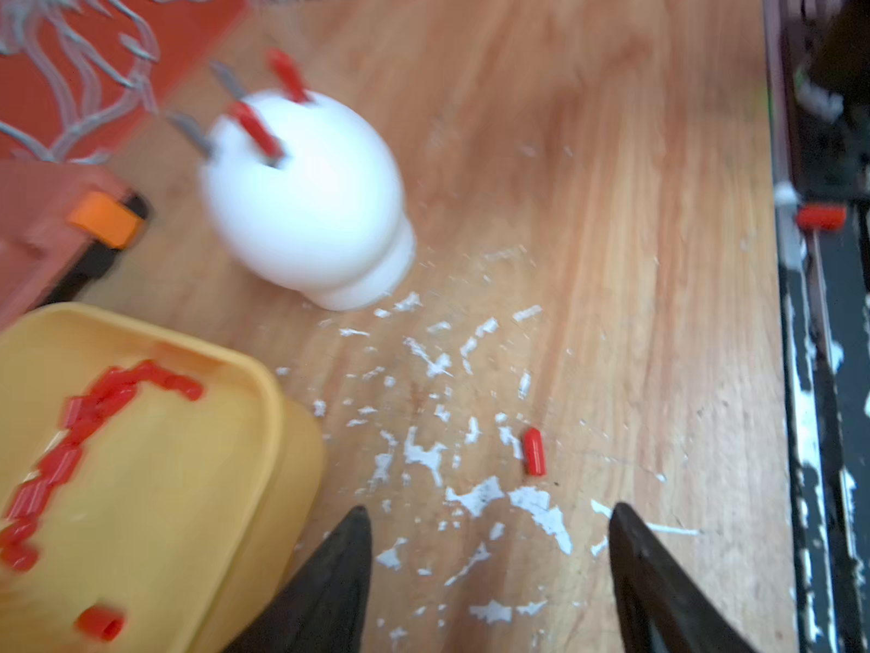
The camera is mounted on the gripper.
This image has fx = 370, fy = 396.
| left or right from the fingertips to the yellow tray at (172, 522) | left |
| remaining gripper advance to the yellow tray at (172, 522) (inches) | 3.5 |
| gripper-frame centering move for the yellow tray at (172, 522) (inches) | left by 7.7, down by 4.9 |
